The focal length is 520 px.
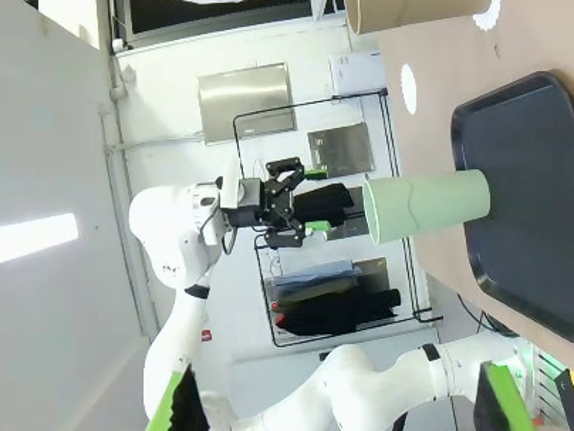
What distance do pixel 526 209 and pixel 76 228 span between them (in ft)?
10.72

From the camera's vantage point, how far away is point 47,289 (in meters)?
2.79

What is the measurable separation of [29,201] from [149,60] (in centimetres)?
203.3

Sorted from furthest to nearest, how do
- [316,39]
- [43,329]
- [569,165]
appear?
1. [316,39]
2. [43,329]
3. [569,165]

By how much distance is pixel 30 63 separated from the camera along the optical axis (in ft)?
9.56

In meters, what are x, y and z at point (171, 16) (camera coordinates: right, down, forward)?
(-1.051, -1.765, 4.286)

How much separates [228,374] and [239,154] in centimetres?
195.1

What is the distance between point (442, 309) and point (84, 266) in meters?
2.91

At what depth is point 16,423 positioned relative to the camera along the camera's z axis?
2135 mm

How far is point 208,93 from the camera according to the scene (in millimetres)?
4279

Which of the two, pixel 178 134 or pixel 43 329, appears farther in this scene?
pixel 178 134

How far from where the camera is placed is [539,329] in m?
0.53

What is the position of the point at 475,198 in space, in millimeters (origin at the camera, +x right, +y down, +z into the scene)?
(241, -23, 631)

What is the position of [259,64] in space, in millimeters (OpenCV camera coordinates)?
(-248, -1279, 4254)

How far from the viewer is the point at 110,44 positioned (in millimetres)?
4160

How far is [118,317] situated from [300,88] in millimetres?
2352

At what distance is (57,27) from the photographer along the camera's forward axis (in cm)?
332.4

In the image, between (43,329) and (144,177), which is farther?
(144,177)

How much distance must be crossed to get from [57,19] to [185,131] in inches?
59.00

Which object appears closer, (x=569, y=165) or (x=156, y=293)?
(x=569, y=165)

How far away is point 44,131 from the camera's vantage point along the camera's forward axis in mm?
3042

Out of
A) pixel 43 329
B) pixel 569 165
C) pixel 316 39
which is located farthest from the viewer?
pixel 316 39

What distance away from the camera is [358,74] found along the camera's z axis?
4.13 metres
